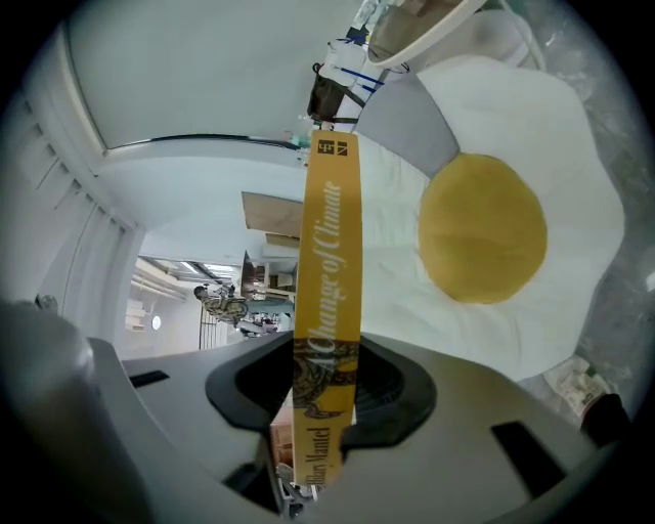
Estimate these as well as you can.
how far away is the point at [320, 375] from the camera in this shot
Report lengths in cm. about 6.9 centimeters
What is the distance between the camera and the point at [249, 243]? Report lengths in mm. about 2186 millimeters
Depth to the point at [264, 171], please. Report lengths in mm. about 1058 millimeters
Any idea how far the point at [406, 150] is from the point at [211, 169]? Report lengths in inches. about 53.1 inches
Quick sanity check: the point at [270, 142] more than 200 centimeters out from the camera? no
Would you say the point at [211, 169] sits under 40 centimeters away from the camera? no
